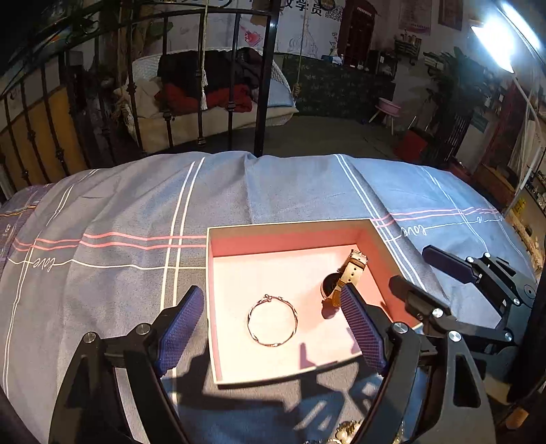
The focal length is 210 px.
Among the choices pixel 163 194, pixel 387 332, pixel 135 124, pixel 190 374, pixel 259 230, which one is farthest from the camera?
pixel 135 124

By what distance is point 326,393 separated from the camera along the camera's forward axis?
0.143m

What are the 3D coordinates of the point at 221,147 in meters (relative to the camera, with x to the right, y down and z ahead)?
(-0.309, -0.498, 1.170)

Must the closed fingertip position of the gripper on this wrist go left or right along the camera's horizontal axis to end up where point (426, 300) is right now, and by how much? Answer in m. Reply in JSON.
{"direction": "right", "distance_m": 0.101}

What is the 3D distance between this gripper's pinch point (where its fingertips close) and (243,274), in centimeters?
10.5

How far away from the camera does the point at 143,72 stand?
90.0cm

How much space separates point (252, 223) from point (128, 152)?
1106 mm

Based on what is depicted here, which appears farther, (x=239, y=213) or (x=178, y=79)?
(x=178, y=79)

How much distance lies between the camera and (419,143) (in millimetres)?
1498

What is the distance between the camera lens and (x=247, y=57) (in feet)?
3.785

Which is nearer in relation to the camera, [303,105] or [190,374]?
[190,374]

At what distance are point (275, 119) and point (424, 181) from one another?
104.7cm

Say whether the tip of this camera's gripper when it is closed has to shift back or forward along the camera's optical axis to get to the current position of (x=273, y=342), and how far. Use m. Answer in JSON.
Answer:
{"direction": "forward", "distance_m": 0.049}

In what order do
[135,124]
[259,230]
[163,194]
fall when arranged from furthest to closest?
1. [135,124]
2. [163,194]
3. [259,230]

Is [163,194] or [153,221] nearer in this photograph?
[153,221]

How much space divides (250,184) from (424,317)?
29.4 cm

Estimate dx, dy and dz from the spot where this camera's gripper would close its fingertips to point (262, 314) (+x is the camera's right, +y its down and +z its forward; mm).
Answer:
(-10, 50, 69)

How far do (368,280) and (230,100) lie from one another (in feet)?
2.276

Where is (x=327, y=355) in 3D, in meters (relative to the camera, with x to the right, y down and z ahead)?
(0.054, 0.122, 0.175)

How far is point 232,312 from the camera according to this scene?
197mm

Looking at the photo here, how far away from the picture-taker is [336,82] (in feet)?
6.325

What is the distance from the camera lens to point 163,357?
61 mm

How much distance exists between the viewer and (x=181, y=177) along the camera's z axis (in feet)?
1.016

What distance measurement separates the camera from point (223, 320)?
0.621 feet

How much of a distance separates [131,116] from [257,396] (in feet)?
4.464

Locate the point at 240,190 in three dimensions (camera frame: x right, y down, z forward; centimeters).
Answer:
(-4.9, -6.2, 31.7)

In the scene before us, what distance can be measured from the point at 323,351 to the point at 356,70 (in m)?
2.878
